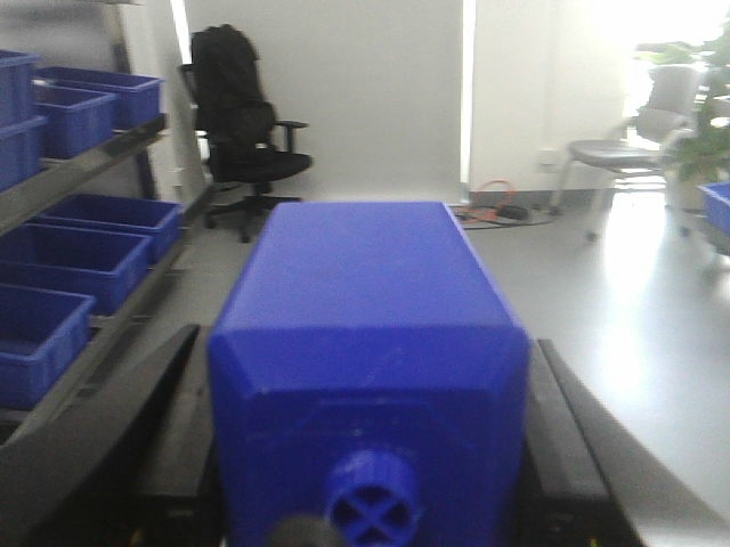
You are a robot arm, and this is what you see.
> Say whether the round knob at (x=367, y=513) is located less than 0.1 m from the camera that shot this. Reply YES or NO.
YES
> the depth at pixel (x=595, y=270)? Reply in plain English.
Approximately 2.57 m.
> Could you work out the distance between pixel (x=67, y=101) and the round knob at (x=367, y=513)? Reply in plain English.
1.97 m or so.
